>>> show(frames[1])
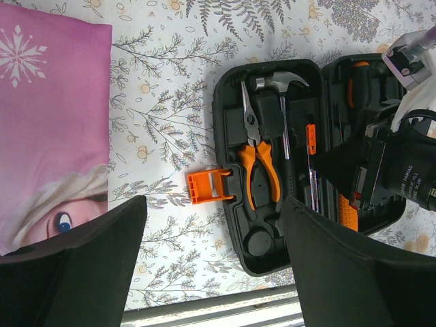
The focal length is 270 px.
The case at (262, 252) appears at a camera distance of 34 cm.
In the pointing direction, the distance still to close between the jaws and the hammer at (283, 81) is 19 cm.
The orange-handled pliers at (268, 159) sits 18 cm from the gripper's fingertips.
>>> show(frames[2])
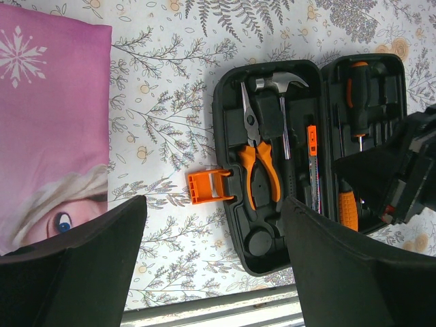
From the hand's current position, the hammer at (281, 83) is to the right.
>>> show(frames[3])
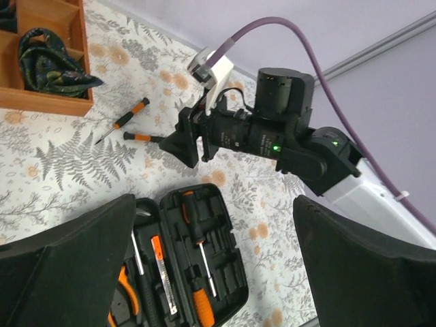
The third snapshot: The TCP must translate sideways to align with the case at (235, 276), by 4 cm to the right.
